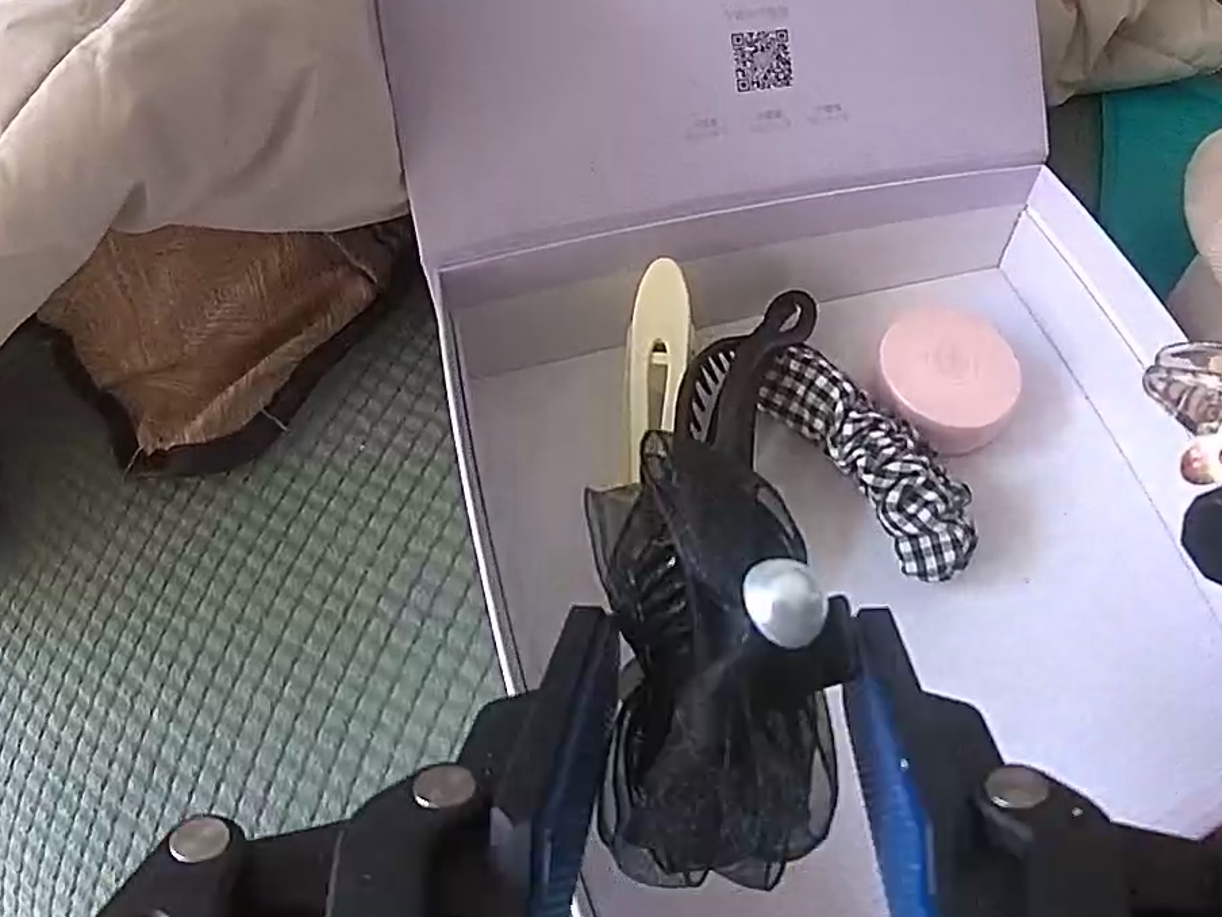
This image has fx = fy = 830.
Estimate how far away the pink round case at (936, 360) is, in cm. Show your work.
Actual span: about 5.4 cm
Edges: (894, 316), (1002, 428)
Span in pixels = sqrt((1002 - 894)^2 + (428 - 316)^2) = 156 px
Depth = focal length * actual span / span in pixels = 830 * 5.4 / 156 = 28.7 cm
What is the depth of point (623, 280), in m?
0.27
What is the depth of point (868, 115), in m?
0.26
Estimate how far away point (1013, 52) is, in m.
0.27
